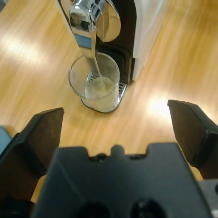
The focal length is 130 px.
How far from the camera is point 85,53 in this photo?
17.0cm

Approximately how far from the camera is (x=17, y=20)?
0.375m

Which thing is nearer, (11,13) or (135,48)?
(135,48)

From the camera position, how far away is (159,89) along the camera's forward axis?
0.960 feet

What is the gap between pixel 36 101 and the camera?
312mm

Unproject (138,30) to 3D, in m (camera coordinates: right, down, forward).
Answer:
(0.031, -0.082, 0.146)

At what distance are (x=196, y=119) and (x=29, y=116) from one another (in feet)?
1.055

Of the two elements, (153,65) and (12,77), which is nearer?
(153,65)

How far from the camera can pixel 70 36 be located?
347mm

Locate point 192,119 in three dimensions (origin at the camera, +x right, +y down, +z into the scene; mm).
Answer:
(54, 7, 84)

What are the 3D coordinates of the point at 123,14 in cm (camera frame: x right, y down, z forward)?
(1.4, -9.1, 13.5)

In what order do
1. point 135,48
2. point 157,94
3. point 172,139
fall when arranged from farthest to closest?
point 157,94, point 172,139, point 135,48

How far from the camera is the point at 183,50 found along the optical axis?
0.310 m

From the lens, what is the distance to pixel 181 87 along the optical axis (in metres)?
0.289

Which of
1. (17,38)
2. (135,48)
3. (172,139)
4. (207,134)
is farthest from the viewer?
(17,38)

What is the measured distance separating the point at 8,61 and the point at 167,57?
1.247ft

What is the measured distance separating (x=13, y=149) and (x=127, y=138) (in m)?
0.225

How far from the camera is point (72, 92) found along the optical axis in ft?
1.016

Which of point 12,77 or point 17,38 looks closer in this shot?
point 12,77

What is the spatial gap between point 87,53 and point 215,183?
0.548ft

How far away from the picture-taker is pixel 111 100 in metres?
0.229

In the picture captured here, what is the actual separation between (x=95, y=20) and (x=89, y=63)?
0.060 metres

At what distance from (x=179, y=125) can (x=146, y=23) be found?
12.1 centimetres
